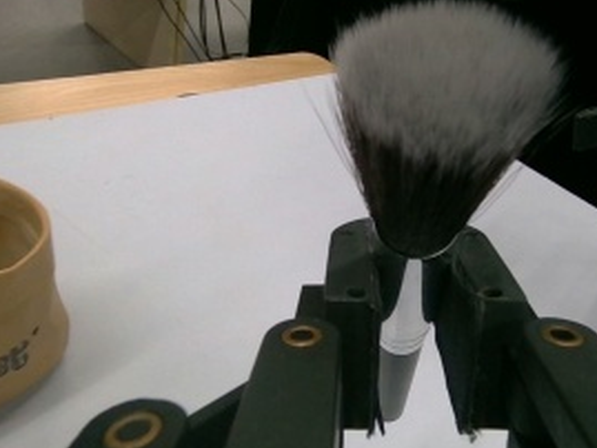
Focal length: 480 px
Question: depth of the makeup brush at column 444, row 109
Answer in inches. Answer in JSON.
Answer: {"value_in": 2.6}

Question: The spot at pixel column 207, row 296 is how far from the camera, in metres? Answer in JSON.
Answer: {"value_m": 0.291}

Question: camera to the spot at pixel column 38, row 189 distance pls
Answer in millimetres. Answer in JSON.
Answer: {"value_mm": 331}

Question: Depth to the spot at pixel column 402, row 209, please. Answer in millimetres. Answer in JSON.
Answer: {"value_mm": 75}

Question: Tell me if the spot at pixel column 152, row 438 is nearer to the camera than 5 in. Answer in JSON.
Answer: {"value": true}

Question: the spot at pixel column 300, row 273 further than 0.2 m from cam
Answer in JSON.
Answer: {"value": true}

